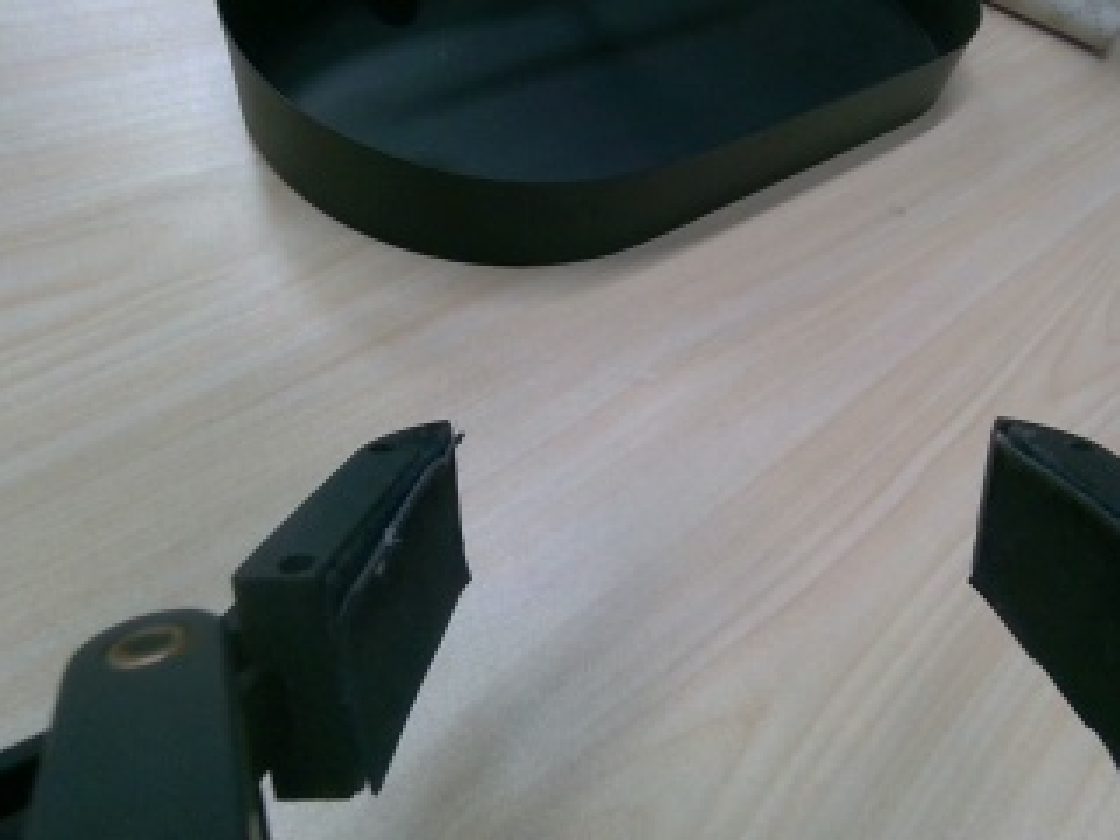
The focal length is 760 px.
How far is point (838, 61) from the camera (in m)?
0.309
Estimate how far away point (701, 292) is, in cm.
22.1
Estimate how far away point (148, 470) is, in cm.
15.6
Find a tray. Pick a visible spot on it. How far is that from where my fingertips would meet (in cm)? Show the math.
Where the fingertips would meet: at (712, 470), depth ~ 11.4 cm
Tray: at (519, 131), depth ~ 24.1 cm
Ahead = object depth - fingertip depth = 24.1 - 11.4 = 12.7 cm
Right of the fingertips ~ -5.0 cm
Down from the fingertips ~ -9.9 cm
Distance = sqrt(ahead**2 + right**2 + down**2) = sqrt(12.7**2 + (-5.0)**2 + (-9.9)**2) = 16.9 cm
